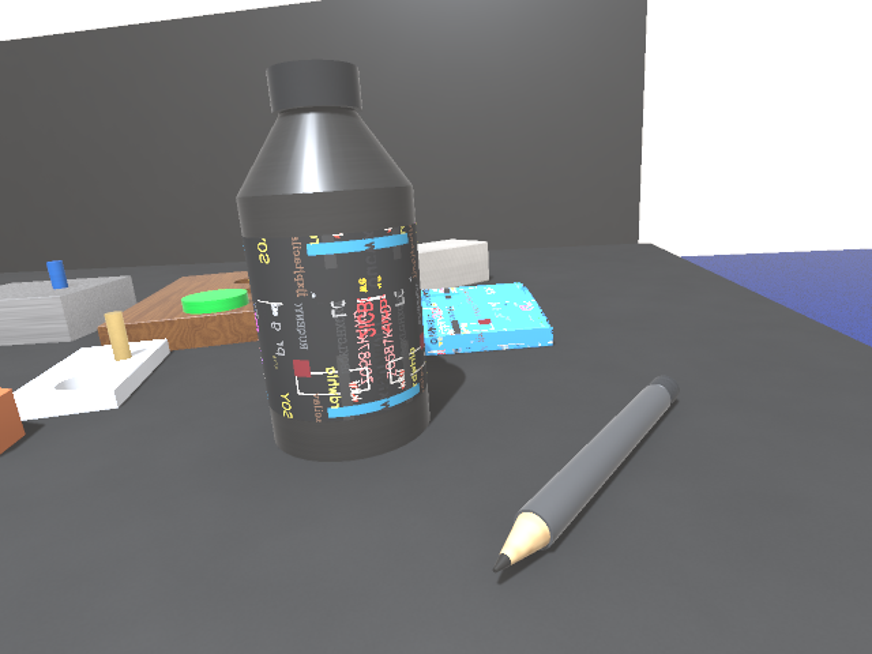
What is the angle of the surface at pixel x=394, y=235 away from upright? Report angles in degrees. 1
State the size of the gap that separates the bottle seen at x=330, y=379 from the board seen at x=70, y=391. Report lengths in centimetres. 8.6
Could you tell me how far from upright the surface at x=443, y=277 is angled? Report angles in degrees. 0
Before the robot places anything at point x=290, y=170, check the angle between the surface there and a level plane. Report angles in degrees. 56
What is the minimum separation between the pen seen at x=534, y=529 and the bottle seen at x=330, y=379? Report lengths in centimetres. 5.8
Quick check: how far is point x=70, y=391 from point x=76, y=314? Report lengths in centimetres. 16.5
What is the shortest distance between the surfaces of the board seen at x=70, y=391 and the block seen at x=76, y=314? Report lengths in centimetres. 6.9
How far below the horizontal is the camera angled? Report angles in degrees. 15
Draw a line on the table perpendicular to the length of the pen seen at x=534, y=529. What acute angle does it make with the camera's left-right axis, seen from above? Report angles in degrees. 40
